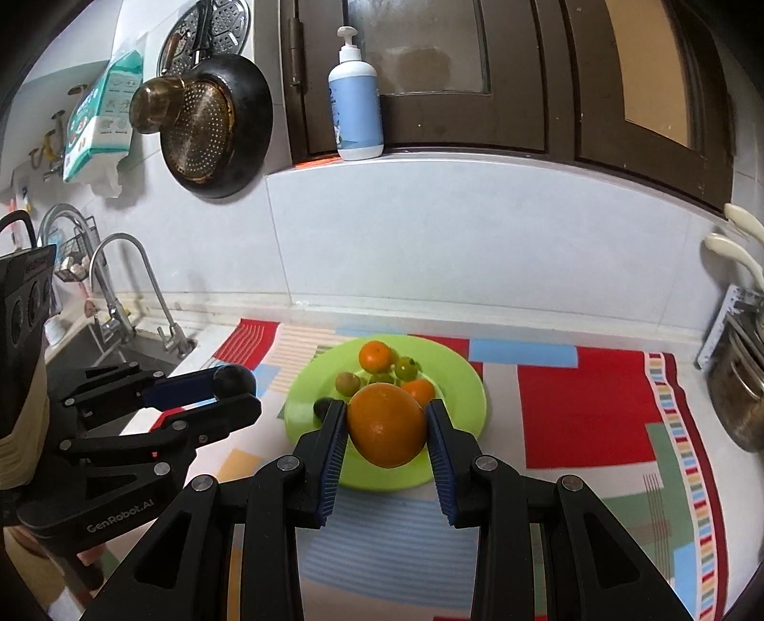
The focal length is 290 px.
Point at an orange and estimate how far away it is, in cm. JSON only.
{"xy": [386, 421], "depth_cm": 10.1}
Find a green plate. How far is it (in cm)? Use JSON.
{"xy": [457, 382], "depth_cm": 32.3}
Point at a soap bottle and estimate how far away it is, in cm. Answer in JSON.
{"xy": [354, 93], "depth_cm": 25.5}
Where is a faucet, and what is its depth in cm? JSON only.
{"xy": [176, 339], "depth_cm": 43.1}
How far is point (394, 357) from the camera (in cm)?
35.7
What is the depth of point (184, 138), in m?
0.269
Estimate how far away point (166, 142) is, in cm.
27.5
